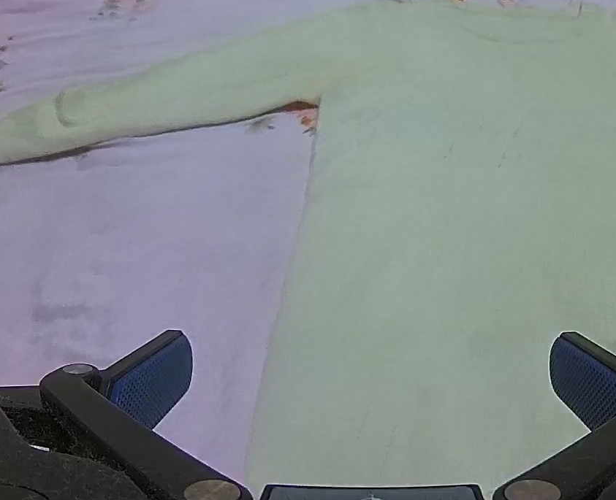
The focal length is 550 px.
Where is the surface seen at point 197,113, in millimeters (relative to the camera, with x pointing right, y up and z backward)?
(-102, 122, -478)

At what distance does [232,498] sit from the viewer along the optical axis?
2.60 inches

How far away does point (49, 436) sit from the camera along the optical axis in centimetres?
9.2

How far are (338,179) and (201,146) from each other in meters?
0.132

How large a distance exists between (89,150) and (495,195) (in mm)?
358

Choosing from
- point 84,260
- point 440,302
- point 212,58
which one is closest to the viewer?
point 440,302

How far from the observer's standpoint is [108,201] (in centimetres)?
42.8

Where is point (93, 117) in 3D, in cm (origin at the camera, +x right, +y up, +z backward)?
(-21.6, 12.7, -50.1)

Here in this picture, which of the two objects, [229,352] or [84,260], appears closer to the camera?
[229,352]

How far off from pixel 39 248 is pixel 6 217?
6.8 cm

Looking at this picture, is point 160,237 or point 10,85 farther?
point 10,85

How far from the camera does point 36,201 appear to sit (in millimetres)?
445

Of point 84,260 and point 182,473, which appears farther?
point 84,260

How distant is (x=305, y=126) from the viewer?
452 millimetres

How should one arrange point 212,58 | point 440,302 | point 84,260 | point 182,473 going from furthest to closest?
point 212,58 → point 84,260 → point 440,302 → point 182,473

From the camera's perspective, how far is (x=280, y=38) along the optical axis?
0.538 meters

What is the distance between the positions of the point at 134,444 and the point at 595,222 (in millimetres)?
341

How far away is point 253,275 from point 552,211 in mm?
207

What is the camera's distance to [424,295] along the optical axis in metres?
0.325

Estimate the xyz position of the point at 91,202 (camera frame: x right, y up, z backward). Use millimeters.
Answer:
(-182, 37, -431)

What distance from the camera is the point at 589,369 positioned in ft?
0.366

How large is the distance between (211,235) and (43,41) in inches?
17.51

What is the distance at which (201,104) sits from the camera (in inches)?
19.23
